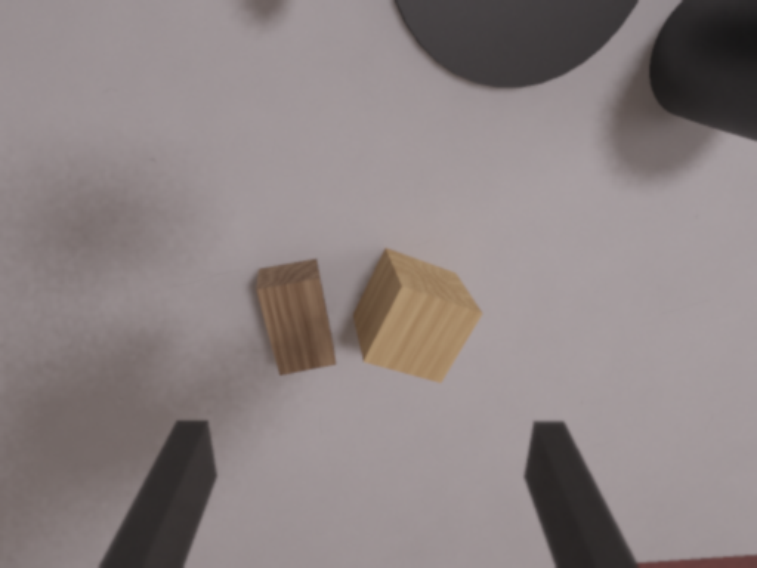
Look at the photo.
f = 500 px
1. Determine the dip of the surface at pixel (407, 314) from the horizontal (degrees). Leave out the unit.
0
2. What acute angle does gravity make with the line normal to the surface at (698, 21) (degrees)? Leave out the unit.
88
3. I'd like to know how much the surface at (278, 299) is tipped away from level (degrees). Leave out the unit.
0
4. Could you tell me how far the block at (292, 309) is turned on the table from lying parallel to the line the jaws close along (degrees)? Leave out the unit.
83
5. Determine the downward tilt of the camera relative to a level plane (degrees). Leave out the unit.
60
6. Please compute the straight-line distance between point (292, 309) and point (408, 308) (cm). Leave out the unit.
5
